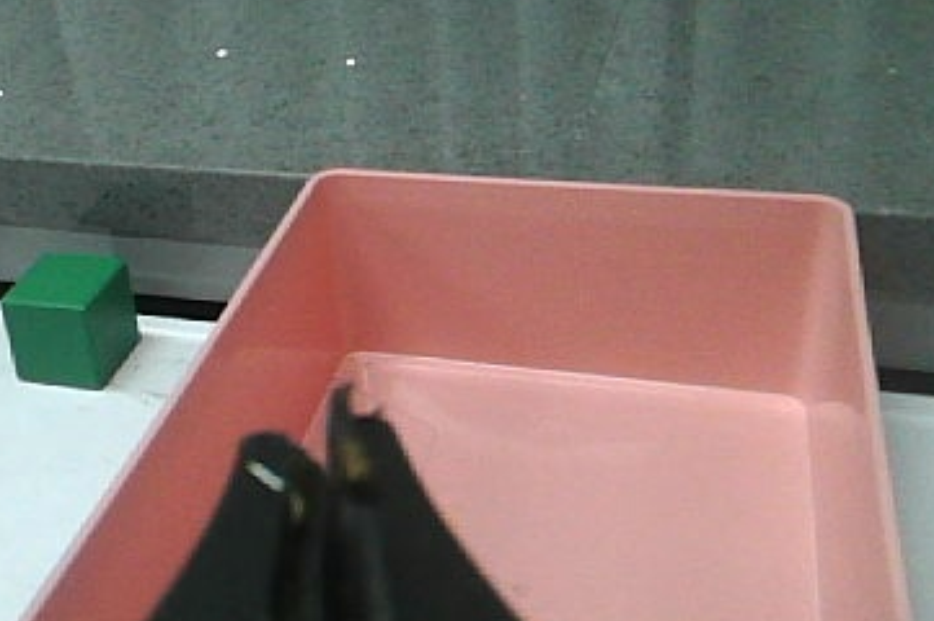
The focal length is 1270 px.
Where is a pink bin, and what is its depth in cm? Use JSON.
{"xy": [619, 373], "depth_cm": 60.5}
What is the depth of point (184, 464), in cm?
46.1
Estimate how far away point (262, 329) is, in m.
0.534
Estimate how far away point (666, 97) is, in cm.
68.4
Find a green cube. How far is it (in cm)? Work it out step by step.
Pixel: (73, 322)
Edges: (69, 254), (69, 384)
Size in pixels = 384 - 254 = 130 px
True size ≈ 6.7 cm
Depth = focal length × true size / size in pixels = 1270 × 6.7 / 130 = 65.5 cm
